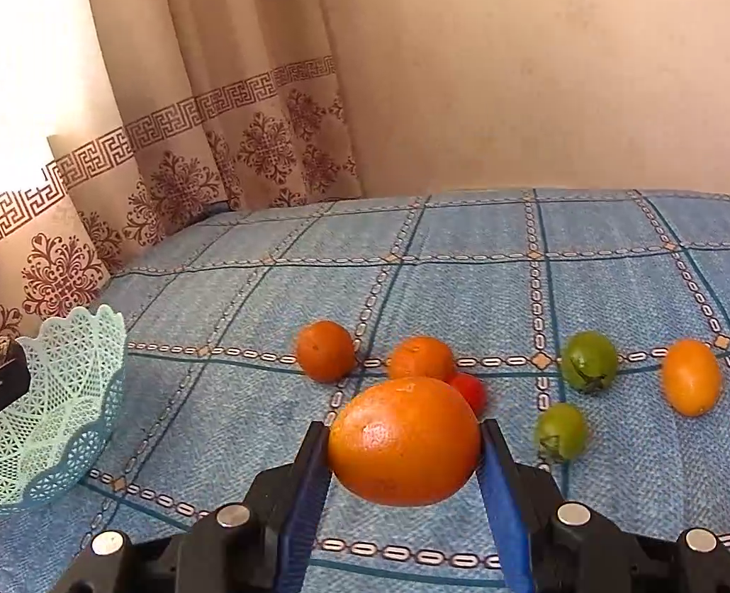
Work out how much farther the surface at [313, 326] lies from the camera than the surface at [547, 573] does. [m] Number only.

0.222

Q: distance between the orange @ [405, 441] and the surface at [313, 326], in m? Number only.

0.190

Now find how far the surface at [298, 435] is from the surface at [49, 382]. [m] Number only.

0.267

